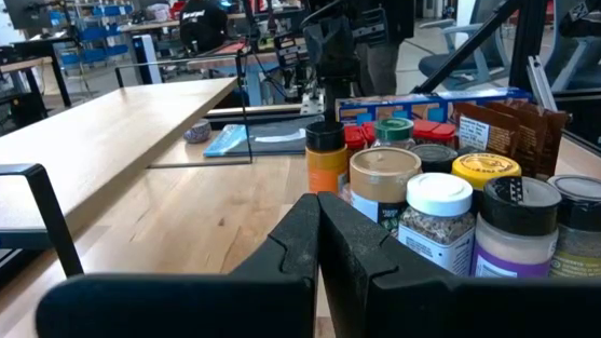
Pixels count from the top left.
When the wrist drifts left in the image from above the black lid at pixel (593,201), is it going toward or away from the green-lidded jar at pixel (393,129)?
Answer:
toward
If this photo were flipped top-to-bottom, on which side would the black lid appear, right or left?
Answer:
right
To slide the green-lidded jar toward the centre of the photo, which side of it should I push, left or right?
Answer:
right
